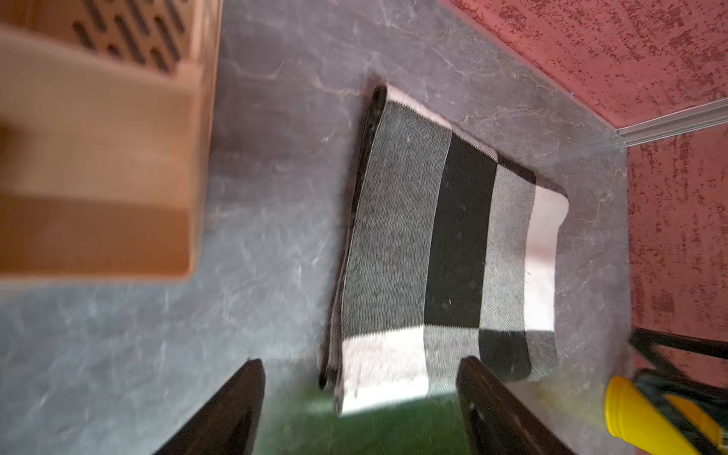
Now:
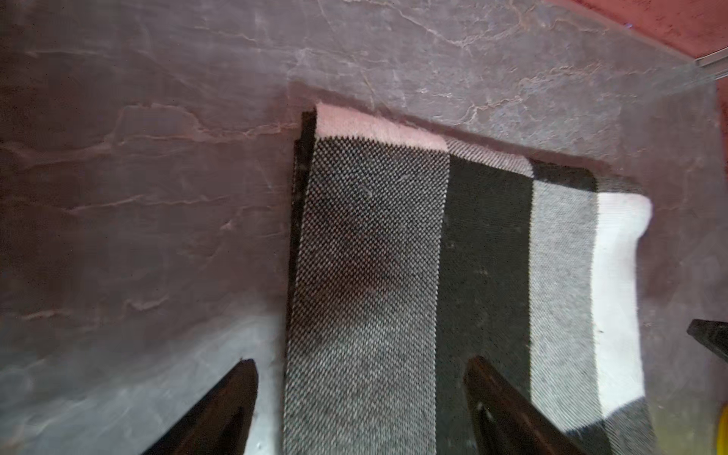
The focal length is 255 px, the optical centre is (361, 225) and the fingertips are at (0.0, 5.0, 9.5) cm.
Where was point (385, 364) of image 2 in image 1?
[402, 240]
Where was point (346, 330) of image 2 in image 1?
[385, 211]
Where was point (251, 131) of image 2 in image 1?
[344, 91]
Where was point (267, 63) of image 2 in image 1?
[356, 55]
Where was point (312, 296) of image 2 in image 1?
[372, 185]
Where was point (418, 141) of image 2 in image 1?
[436, 119]
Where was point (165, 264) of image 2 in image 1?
[293, 150]
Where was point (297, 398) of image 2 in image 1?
[358, 236]
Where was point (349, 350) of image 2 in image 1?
[386, 223]
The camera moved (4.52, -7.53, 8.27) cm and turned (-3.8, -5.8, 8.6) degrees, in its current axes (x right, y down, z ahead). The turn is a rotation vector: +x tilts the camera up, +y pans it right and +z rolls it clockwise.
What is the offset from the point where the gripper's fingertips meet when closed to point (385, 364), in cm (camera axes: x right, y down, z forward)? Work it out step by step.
Same point in image 1: (402, 240)
Lens distortion: small
Corrected for the turn = (402, 240) rotated by (3.8, 5.8, -8.6) degrees = (429, 215)
Parallax in y = 215 - 364 = -149 px
Pixels from centre = 215 - 225 = -10 px
Depth = (focal length * move down - pixels from centre * move ahead) / parallax = (255 * (-7.53) - (-10) * 8.27) / (-149) = (-1920.15 - (-82.7)) / (-149) = -1837.45 / (-149) = 12.3 cm
Right of the camera ≈ 1.2 cm
Down from the camera ≈ 6.3 cm
Offset = (right, down, depth) - fingertips = (1.2, 6.3, 12.3) - (0.0, 5.0, 9.5) = (1.2, 1.3, 2.8) cm
Is that point where the fingertips would close? no
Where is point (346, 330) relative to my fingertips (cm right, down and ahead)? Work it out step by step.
Same point in image 1: (385, 211)
Lens distortion: small
Corrected for the turn = (385, 211) rotated by (3.8, 5.8, -8.6) degrees = (408, 188)
Parallax in y = 188 - 330 = -142 px
Pixels from centre = 188 - 225 = -37 px
Depth = (focal length * move down - pixels from centre * move ahead) / parallax = (255 * (-7.53) - (-37) * 8.27) / (-142) = (-1920.15 - (-305.99)) / (-142) = -1614.16 / (-142) = 11.4 cm
Right of the camera ≈ -0.7 cm
Down from the camera ≈ 4.3 cm
Offset = (right, down, depth) - fingertips = (-0.7, 4.3, 11.4) - (0.0, 5.0, 9.5) = (-0.7, -0.7, 1.9) cm
Is that point where the fingertips would close? no
